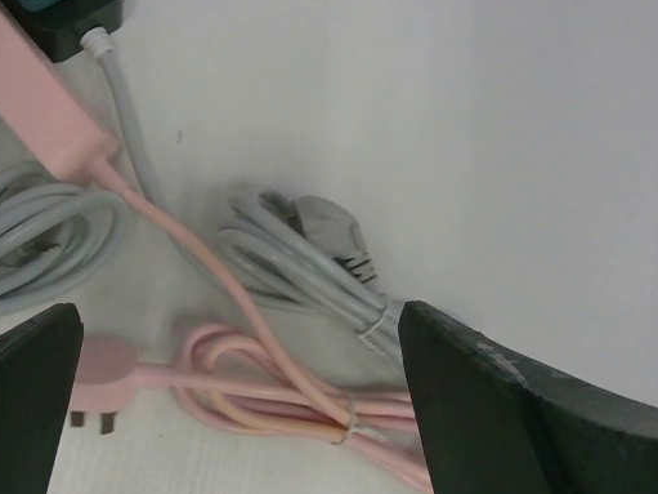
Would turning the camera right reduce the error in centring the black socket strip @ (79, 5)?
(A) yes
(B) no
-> B
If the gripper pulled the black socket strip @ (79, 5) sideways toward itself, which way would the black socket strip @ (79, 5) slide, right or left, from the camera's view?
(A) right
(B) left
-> A
